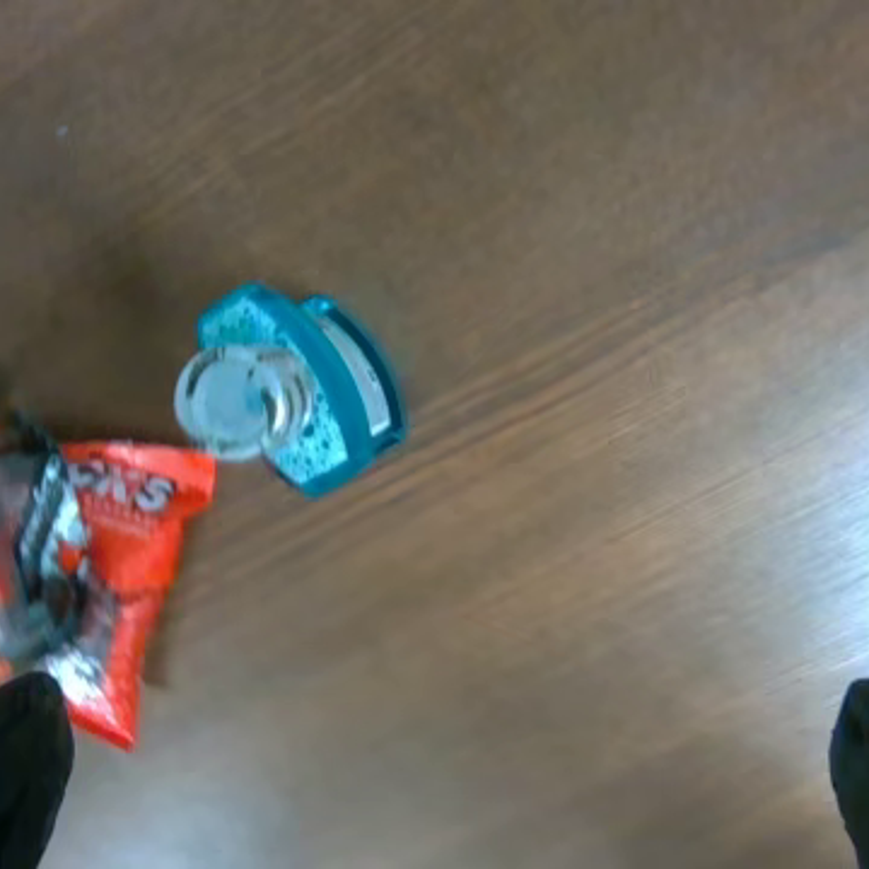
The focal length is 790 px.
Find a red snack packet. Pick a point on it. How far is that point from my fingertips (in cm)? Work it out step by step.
Where the fingertips would meet: pixel (445, 719), depth ≈ 9.5 cm
Red snack packet: pixel (141, 483), depth ≈ 37.9 cm
Ahead = object depth − fingertip depth = 37.9 − 9.5 = 28.4 cm
Right of the fingertips ≈ -14.8 cm
Down from the fingertips ≈ -1.0 cm
Distance = √(ahead² + right² + down²) = √(28.4² + (-14.8)² + (-1.0)²) = 32.0 cm
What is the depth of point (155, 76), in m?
0.380
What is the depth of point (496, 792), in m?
0.406
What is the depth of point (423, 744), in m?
0.406
